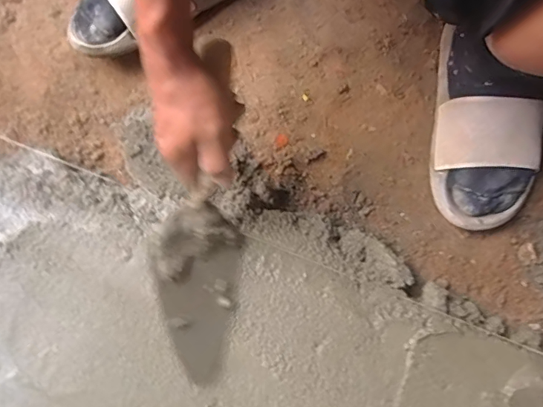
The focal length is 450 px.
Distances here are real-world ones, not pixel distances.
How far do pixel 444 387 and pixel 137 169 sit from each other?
383mm

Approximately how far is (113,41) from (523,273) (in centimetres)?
51.3

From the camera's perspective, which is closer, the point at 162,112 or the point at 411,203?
the point at 162,112

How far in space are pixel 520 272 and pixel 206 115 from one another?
37.0 cm

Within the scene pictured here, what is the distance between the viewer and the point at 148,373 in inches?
16.68

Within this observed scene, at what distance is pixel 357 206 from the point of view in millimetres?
498

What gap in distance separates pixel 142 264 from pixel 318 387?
0.21 meters

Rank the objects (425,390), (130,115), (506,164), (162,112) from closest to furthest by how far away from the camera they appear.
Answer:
(162,112) → (425,390) → (506,164) → (130,115)

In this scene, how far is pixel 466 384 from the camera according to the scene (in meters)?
0.42

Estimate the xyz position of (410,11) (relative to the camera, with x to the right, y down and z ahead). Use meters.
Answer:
(0.173, -0.239, 0.563)

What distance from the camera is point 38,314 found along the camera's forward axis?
43.8 centimetres

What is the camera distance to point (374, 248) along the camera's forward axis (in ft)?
1.52

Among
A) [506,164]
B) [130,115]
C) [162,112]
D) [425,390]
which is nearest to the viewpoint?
[162,112]

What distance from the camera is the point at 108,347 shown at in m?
0.43

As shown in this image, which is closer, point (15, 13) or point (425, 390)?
point (425, 390)

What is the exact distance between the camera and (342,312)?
0.44 meters

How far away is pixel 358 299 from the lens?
1.473ft

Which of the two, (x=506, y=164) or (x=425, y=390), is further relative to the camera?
(x=506, y=164)

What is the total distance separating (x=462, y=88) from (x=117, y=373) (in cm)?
44.6

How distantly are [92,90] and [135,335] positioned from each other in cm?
29.7

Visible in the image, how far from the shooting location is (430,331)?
43.4 cm

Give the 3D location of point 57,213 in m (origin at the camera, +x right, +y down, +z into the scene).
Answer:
(-0.220, 0.010, 0.464)

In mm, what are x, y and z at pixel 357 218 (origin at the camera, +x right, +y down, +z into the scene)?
(94, 17, 495)
